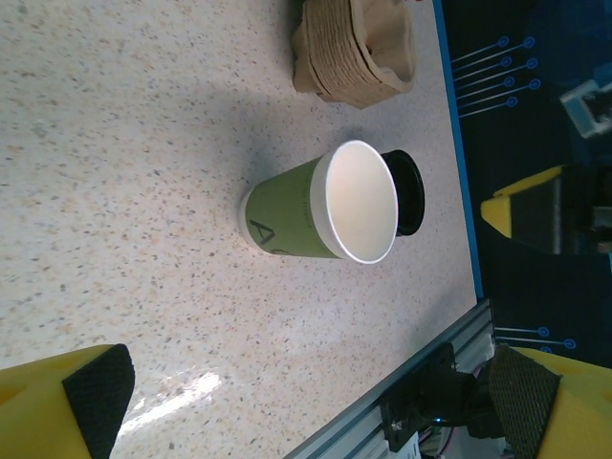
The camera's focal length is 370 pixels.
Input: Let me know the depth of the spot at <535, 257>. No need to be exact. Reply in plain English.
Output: Seen from the camera, the spot at <535, 257> lies at a depth of 68 cm.
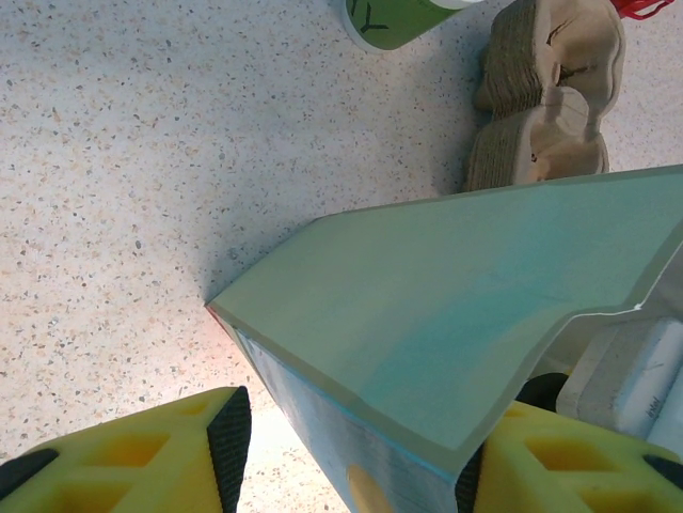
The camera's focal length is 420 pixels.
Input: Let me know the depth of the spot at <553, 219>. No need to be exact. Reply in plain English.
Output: Seen from the camera, the spot at <553, 219> lies at a depth of 12 cm.
